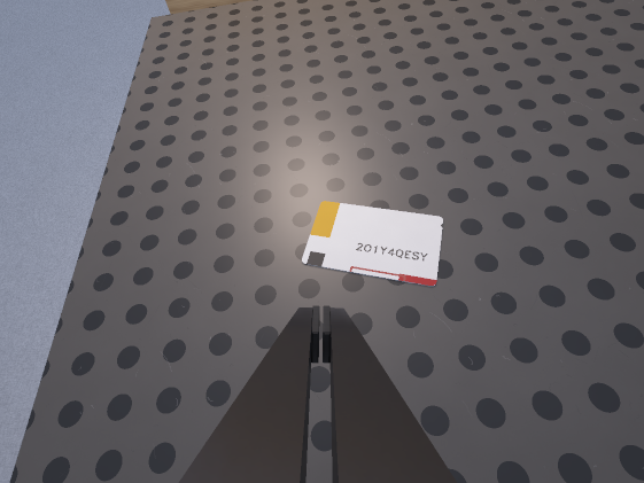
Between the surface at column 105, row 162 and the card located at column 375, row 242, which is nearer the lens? card located at column 375, row 242
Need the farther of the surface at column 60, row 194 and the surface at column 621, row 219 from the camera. surface at column 60, row 194
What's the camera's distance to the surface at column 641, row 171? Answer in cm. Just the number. 28.0
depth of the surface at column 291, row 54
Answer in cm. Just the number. 41.0
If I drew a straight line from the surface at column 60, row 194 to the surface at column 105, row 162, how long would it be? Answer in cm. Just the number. 21.1
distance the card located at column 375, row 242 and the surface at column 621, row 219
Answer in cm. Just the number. 15.6
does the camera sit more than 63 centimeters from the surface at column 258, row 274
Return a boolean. False
